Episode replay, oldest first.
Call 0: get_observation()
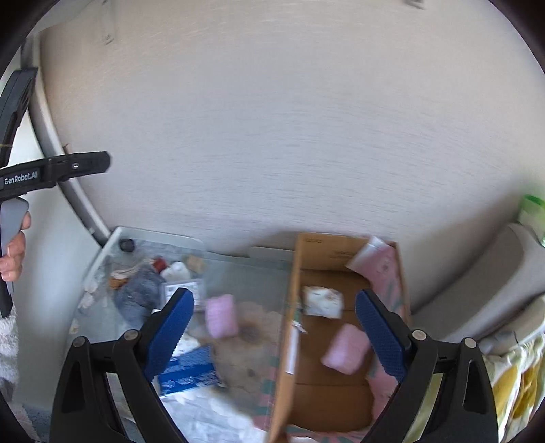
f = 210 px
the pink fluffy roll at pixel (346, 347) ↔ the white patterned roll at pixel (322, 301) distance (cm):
7.9
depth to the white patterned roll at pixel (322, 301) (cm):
28.8
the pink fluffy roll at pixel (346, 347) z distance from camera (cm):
23.2
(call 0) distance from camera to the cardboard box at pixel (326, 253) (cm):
31.9
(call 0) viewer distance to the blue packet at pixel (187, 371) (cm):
22.8
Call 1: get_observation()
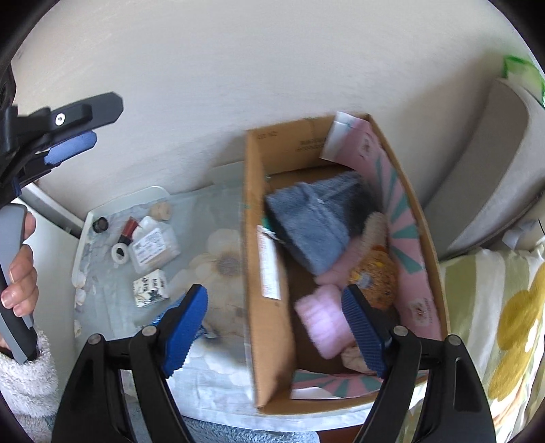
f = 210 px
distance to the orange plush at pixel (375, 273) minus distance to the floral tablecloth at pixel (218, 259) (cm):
-10.6
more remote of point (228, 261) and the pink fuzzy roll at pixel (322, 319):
point (228, 261)
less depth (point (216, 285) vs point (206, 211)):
point (216, 285)
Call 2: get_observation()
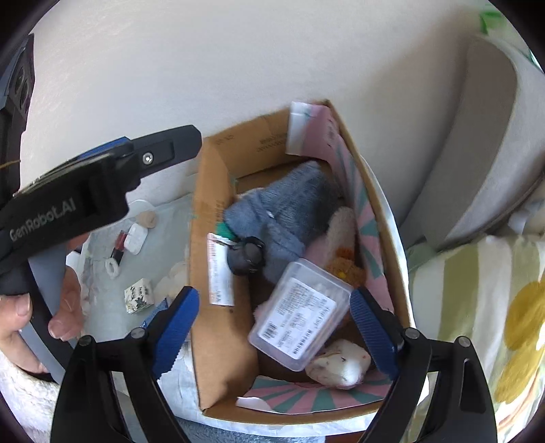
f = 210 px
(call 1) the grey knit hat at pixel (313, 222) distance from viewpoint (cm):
19.1
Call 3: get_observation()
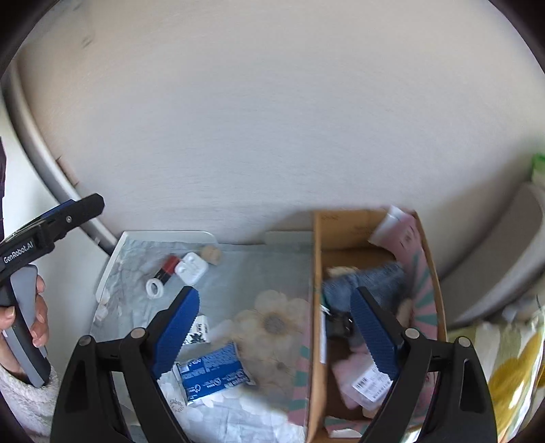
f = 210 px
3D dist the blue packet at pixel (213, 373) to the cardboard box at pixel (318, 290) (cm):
18.5
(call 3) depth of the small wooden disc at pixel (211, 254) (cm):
36.4
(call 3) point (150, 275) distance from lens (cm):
36.4
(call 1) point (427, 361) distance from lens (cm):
5.2
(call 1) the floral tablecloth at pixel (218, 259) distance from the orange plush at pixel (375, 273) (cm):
19.5
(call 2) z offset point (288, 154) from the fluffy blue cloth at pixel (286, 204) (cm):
6.6
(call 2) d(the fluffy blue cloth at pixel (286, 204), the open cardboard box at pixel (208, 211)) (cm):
7.8
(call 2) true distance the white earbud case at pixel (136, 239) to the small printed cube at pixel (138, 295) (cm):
11.6
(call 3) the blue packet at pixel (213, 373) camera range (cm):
22.8
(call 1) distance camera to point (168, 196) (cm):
33.9
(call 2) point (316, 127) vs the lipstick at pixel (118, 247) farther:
lipstick at pixel (118, 247)
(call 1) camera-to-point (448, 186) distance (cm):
27.4
